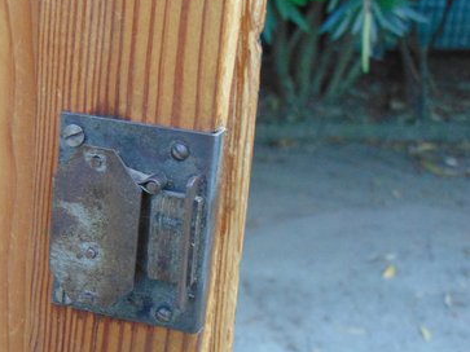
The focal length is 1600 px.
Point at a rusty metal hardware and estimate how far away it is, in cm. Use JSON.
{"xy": [134, 219], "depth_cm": 78.1}
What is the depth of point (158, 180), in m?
0.78
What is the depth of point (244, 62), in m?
0.81
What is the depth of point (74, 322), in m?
0.84
